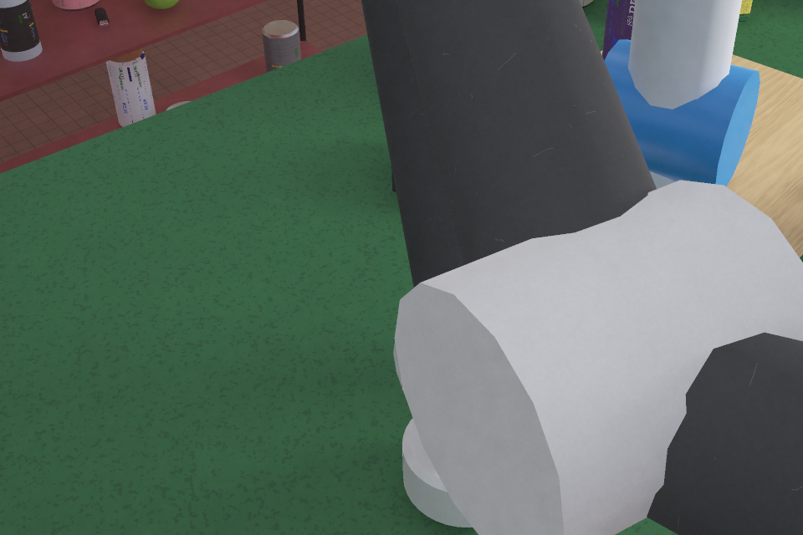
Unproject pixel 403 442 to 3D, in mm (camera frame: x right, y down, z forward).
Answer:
(1, 94, 599)

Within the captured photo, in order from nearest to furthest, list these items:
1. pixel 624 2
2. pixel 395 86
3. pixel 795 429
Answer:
pixel 795 429 → pixel 395 86 → pixel 624 2

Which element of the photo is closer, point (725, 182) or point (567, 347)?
point (567, 347)

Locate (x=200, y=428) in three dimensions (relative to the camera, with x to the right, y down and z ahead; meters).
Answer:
(-0.117, 0.094, 0.652)

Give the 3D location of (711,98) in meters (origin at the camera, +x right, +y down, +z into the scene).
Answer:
(0.152, -0.083, 0.549)

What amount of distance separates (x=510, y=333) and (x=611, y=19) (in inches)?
29.04

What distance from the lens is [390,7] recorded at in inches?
18.40

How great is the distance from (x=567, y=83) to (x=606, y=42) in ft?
2.276

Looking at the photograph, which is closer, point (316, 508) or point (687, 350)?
point (687, 350)

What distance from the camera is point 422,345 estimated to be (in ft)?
0.648

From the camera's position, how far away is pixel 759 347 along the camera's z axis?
181 millimetres

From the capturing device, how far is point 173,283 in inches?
29.66

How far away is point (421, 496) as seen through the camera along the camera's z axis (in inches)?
23.19

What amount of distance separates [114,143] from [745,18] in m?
0.573

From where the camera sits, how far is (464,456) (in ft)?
0.650

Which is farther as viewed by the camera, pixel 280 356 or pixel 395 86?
pixel 280 356

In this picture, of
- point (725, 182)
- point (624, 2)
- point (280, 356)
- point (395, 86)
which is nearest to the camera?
point (395, 86)

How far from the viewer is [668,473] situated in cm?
17.9

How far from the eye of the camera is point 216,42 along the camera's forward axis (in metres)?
2.843

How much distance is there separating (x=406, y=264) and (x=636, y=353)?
59.1 cm

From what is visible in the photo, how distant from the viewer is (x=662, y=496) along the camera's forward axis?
7.14 inches
